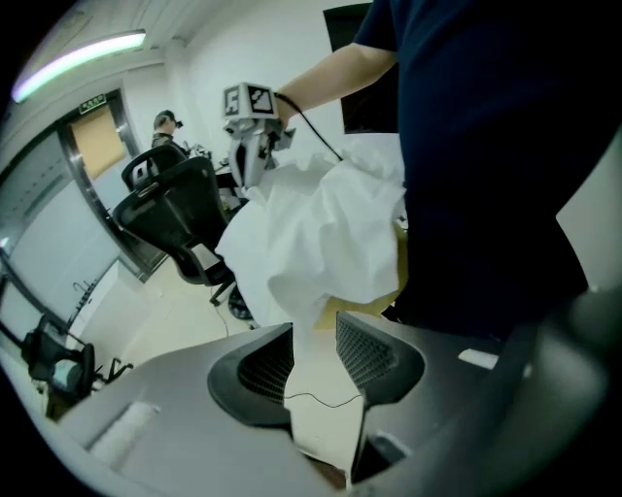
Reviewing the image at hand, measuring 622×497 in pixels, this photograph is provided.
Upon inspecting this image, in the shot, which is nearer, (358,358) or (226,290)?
(358,358)

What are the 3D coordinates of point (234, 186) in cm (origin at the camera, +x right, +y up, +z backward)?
(-72.4, 52.7, -121.0)

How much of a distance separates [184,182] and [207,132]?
182.6cm

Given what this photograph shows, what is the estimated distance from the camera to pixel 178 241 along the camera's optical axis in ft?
2.029

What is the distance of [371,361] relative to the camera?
2.90 inches

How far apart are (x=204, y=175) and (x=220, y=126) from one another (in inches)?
61.96

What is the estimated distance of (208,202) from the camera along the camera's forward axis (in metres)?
0.586

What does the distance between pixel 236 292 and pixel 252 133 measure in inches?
39.41

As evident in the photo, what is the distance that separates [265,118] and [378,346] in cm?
32.4

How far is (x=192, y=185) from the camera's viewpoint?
1.598 feet

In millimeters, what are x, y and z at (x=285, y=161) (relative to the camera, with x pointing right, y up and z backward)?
(-291, 853, -1389)

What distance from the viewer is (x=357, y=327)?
87 mm

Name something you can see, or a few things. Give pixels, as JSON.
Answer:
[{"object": "pillow", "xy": [400, 267]}]

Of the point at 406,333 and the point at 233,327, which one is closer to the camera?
the point at 406,333

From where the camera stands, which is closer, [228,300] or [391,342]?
[391,342]

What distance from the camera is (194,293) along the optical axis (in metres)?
1.242

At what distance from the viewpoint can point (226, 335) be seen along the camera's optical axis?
927 millimetres

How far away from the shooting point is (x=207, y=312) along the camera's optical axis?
3.542 feet
